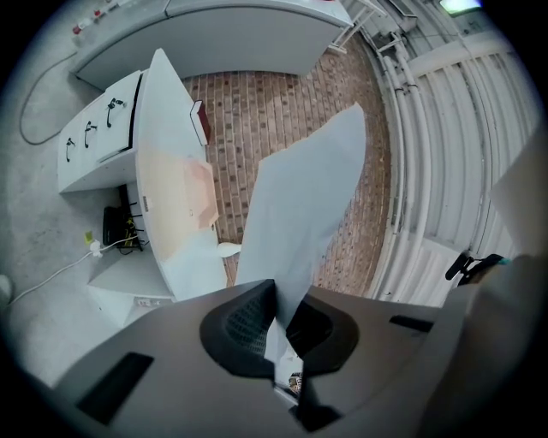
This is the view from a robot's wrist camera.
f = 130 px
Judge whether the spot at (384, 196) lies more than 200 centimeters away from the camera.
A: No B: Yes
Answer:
A: No
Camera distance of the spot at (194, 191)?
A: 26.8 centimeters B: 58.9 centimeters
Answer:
B: 58.9 centimeters
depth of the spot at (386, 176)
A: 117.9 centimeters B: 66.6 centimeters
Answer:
A: 117.9 centimeters
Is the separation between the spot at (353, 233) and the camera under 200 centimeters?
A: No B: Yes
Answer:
B: Yes
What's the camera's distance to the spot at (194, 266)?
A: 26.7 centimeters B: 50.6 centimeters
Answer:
B: 50.6 centimeters
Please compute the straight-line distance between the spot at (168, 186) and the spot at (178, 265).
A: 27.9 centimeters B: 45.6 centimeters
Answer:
A: 27.9 centimeters
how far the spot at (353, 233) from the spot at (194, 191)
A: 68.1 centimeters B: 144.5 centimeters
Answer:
B: 144.5 centimeters
